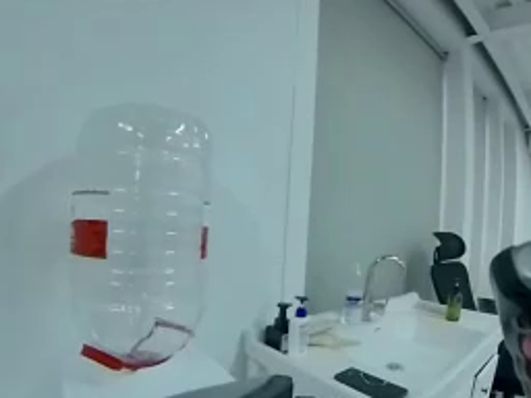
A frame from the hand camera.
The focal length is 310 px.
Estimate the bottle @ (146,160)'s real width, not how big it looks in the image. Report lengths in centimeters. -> 21.7 centimetres.
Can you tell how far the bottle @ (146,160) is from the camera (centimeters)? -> 46.5 centimetres.
